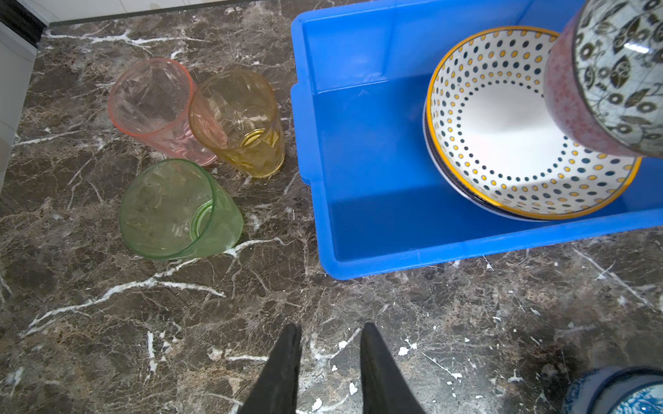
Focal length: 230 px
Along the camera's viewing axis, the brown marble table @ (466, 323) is 24.9 centimetres out.
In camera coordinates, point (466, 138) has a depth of 26.0 centimetres.
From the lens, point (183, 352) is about 25.4 centimetres away.
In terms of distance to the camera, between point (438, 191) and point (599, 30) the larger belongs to point (438, 191).
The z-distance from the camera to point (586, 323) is 24.4 centimetres.
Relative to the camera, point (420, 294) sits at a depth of 25.8 centimetres.
